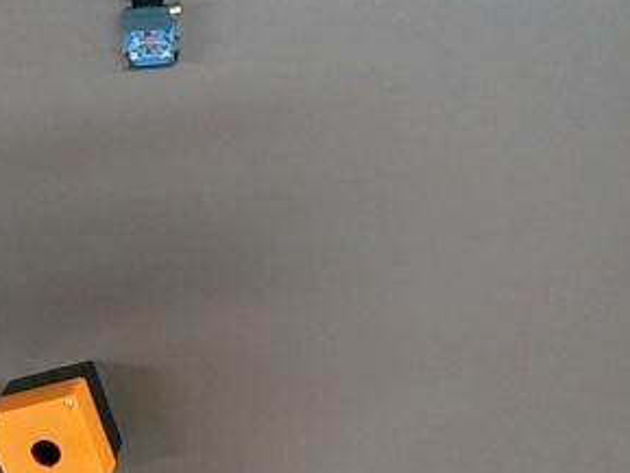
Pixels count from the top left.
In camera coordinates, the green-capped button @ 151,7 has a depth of 566mm.
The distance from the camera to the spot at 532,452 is 688mm.
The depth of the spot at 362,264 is 641mm.
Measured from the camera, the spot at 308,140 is 613mm away.
